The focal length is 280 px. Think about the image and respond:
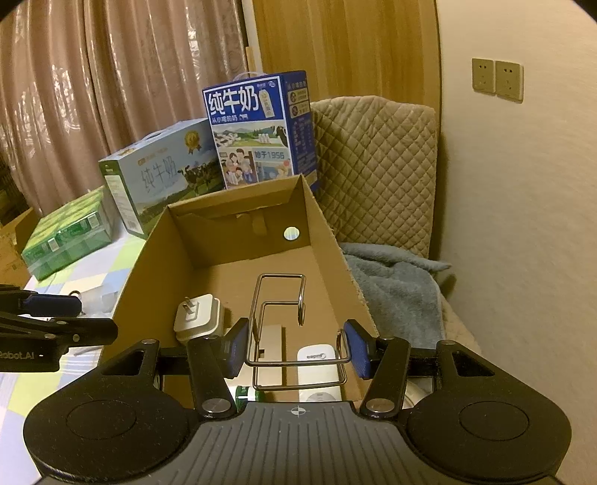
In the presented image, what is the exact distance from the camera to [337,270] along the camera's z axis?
0.870 feet

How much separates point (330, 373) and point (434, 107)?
75.6 cm

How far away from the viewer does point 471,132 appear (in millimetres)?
568

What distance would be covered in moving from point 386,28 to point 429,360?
766 millimetres

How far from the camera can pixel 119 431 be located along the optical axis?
4.1 cm

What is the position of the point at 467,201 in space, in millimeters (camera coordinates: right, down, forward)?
(472, -160, 670)

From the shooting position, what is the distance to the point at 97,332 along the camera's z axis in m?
0.137

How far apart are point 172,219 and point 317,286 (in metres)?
0.236

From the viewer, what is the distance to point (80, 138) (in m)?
1.132

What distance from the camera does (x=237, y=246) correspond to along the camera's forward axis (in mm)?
435

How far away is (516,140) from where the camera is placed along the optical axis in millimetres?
428

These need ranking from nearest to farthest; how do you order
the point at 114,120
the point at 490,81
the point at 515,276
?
1. the point at 490,81
2. the point at 515,276
3. the point at 114,120

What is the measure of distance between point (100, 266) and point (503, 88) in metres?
0.976

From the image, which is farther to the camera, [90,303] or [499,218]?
[499,218]

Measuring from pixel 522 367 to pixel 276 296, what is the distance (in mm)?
662

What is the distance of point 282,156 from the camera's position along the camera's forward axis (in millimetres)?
532

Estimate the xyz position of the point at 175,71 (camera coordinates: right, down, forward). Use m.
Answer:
(-0.630, -0.948, 1.085)

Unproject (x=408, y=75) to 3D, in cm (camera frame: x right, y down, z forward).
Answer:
(29.2, -48.7, 58.7)

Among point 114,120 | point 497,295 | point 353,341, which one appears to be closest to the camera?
point 353,341

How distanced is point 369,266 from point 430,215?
248 millimetres

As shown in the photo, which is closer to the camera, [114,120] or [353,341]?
[353,341]

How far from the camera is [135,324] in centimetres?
23.7
